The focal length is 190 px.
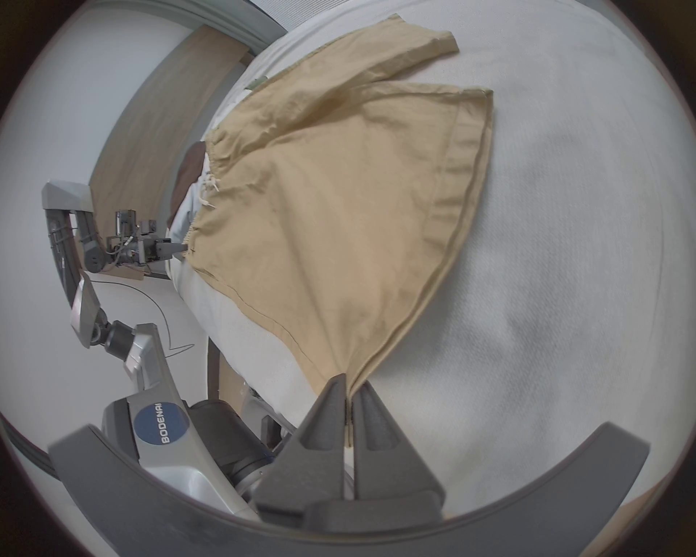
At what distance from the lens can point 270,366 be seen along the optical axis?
0.586 feet

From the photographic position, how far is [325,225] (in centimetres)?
14.5

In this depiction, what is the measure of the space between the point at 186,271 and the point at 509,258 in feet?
2.012

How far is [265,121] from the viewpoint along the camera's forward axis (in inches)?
8.10

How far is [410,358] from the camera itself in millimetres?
108

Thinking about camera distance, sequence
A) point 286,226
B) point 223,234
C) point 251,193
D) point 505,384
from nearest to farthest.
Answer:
point 505,384 → point 286,226 → point 251,193 → point 223,234

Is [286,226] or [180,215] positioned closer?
[286,226]

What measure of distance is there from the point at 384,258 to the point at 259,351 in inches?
6.60

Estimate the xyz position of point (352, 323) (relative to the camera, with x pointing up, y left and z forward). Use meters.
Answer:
(-0.029, -0.003, 0.122)

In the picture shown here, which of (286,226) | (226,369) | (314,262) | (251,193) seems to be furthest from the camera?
(226,369)

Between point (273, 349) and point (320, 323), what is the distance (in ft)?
0.246

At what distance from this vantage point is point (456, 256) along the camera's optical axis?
0.315 feet

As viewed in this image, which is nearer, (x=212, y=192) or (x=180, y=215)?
(x=212, y=192)

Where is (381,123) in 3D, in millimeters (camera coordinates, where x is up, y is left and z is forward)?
(138, -31, 136)

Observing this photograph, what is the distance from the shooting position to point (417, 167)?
118 mm

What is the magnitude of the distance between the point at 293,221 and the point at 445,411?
184mm

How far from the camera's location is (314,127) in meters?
0.185

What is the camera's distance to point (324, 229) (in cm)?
14.4

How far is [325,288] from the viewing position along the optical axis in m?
0.137

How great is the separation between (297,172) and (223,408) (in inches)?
17.16

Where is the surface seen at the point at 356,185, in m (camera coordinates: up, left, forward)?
(0.075, -0.008, 0.140)

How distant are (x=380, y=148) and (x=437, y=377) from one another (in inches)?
6.79

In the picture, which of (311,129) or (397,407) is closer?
(397,407)
